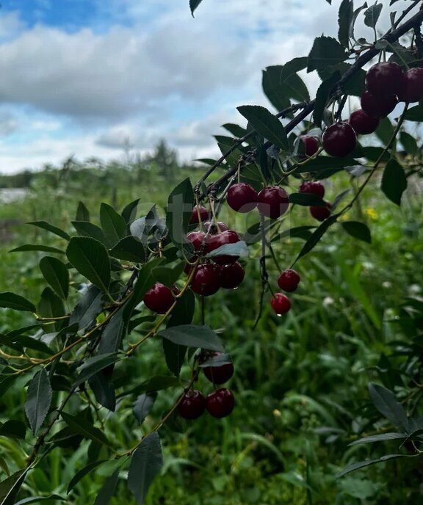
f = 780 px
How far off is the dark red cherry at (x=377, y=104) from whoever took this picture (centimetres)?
45.2 cm
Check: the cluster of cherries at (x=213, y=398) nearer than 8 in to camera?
No
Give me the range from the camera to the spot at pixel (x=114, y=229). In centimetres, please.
48.9 cm
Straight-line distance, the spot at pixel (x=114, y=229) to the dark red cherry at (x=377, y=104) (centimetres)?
17.6 cm
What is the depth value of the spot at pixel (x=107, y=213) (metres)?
0.484 m
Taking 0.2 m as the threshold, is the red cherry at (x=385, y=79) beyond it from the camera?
Yes
